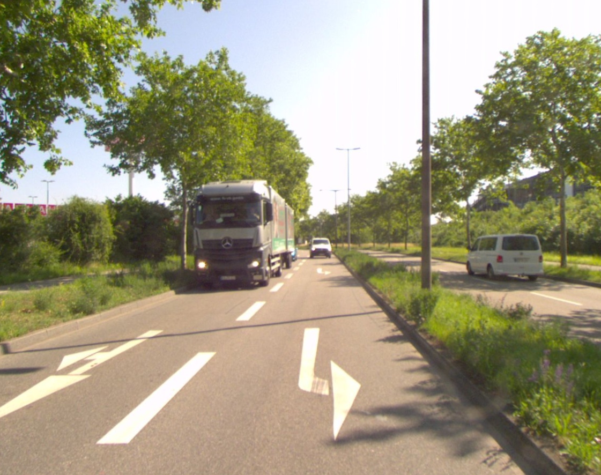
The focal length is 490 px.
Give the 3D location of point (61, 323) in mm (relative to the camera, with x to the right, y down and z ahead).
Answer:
(-4658, 1683, 9567)

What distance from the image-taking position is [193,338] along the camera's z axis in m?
8.80

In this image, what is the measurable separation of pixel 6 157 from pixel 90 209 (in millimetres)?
17268

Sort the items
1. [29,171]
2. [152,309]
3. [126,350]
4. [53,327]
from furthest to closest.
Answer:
[152,309]
[29,171]
[53,327]
[126,350]

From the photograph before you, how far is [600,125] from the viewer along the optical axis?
20125 millimetres

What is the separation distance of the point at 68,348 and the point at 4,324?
188 cm

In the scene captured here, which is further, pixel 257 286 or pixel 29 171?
pixel 257 286

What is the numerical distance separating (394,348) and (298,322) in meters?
2.99

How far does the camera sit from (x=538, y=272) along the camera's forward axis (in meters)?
17.8

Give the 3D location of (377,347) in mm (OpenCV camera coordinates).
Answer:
(1209, 1738, 7635)

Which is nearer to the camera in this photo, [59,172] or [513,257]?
[59,172]

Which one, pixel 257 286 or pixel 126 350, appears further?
pixel 257 286

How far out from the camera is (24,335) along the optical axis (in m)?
8.21

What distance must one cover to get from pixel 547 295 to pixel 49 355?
13.7 m

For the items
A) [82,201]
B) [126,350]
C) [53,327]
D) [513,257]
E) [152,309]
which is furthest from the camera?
[82,201]

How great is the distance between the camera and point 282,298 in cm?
1444

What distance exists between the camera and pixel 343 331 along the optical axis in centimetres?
903

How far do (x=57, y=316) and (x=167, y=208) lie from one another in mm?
29950

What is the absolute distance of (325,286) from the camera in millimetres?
17895

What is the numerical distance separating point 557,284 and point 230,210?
12894 mm

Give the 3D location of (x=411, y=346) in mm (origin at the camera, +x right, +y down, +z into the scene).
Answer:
(1713, 1690, 7472)

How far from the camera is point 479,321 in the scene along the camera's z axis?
27.8 ft

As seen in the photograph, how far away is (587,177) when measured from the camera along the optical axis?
69.7ft
